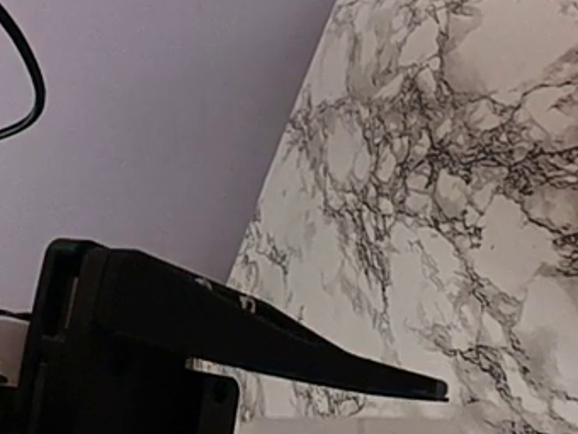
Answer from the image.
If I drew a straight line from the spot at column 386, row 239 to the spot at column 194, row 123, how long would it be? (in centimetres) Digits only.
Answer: 40.5
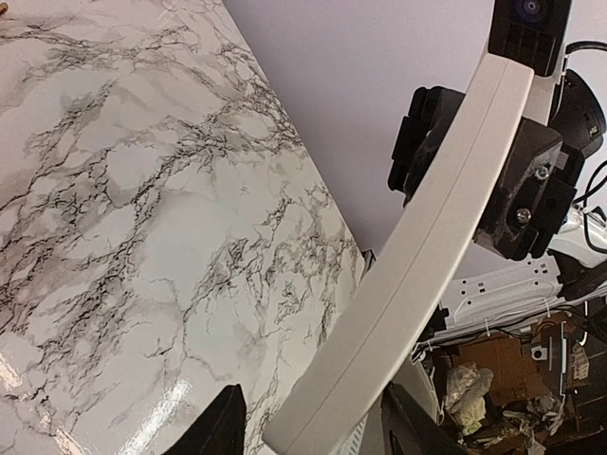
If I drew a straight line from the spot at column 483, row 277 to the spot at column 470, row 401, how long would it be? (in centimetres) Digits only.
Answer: 182.2
